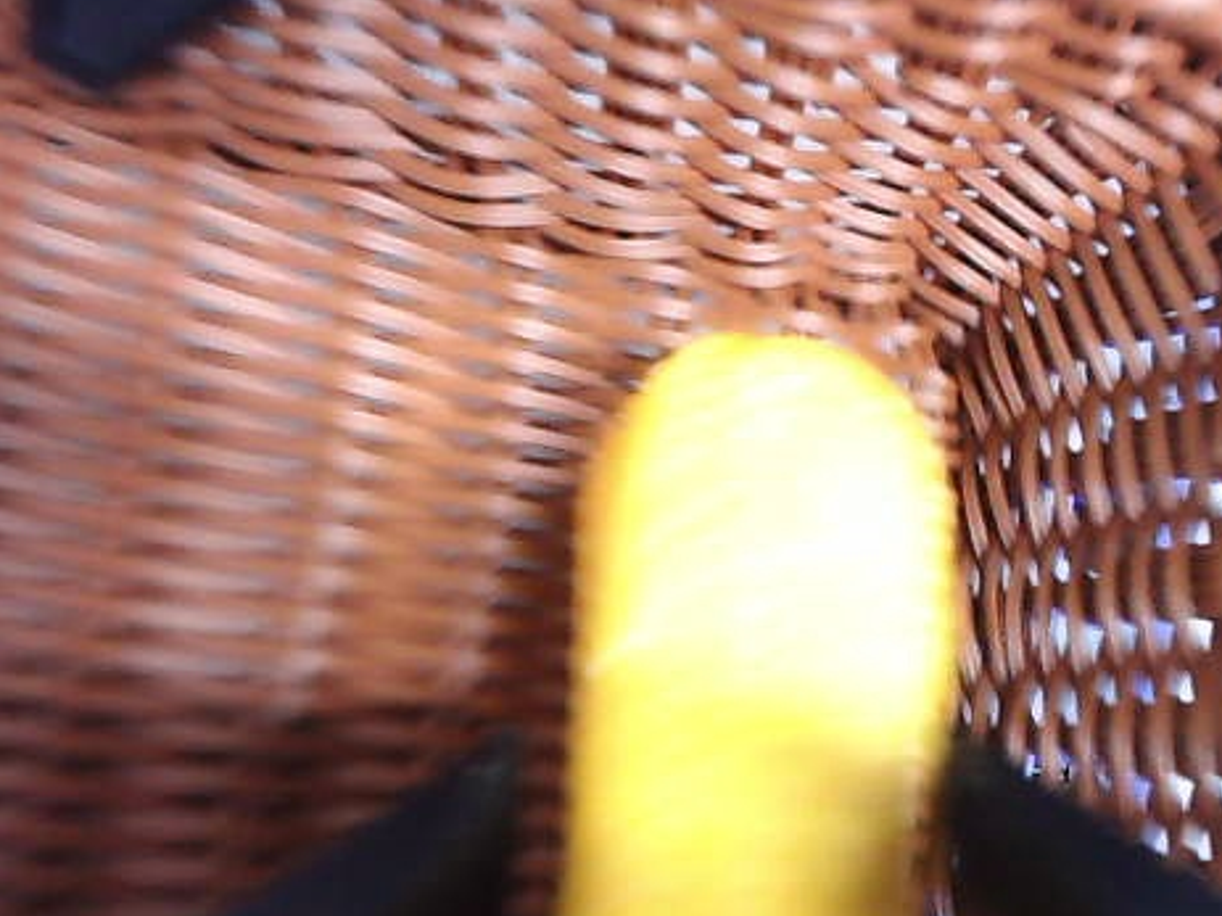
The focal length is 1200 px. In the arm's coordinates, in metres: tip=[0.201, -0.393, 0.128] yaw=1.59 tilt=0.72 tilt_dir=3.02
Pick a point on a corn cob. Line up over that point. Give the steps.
Corn cob: pixel (750, 708)
Where the gripper would land: (731, 767)
Offset right in the picture ≈ 0.000 m
Offset up in the picture ≈ 0.003 m
Picture right, in the arm's axes = (cos(yaw), sin(yaw)) = (cos(1.59), sin(1.59)) = (-0.019, 1.000)
Picture up, in the arm's axes = (-sin(yaw), cos(yaw)) = (-1.000, -0.019)
Move = offset right * picture right + offset up * picture up = 0.000 * (-0.019, 1.000) + 0.003 * (-1.000, -0.019) = (-0.003, 0.000) m
Goal = tip + move = (0.201, -0.393) + (-0.003, 0.000) = (0.198, -0.393) m
Length of the move = sqrt((-0.003)^2 + 0.000^2) = 0.003 m
Lined up before the move (within 0.02 m)? 0.003 < 0.02, so yes
